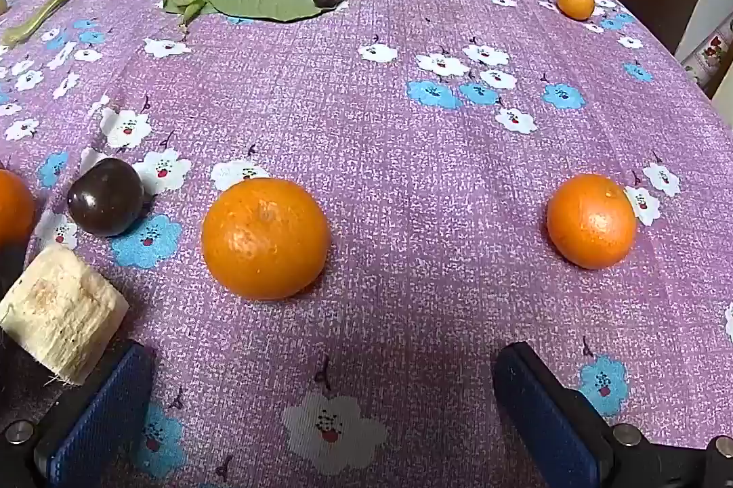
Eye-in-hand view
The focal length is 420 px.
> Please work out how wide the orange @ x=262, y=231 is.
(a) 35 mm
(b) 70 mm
a
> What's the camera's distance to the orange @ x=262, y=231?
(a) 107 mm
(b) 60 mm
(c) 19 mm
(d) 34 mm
a
